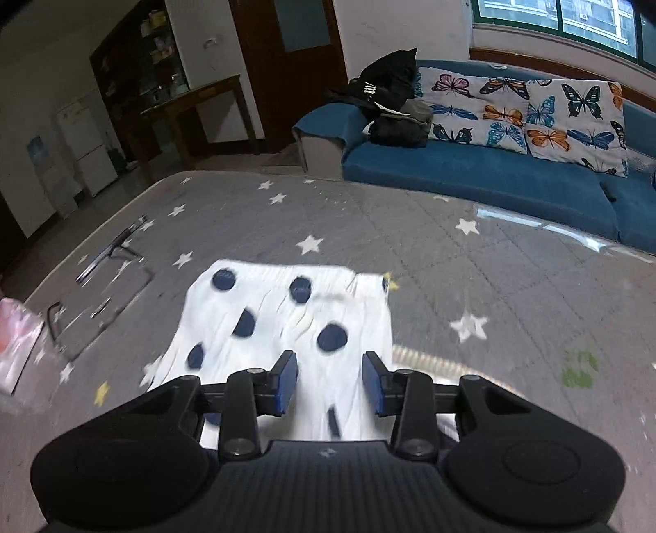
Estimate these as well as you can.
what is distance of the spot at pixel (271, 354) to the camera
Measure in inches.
around 7.0 inches
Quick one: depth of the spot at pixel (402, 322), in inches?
around 7.8 inches
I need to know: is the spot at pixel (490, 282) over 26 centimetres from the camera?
no
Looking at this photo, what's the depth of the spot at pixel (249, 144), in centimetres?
around 253.0 centimetres
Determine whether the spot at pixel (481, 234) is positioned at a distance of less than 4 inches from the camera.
no
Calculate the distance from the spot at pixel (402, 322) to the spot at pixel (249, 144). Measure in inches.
around 109.2 inches
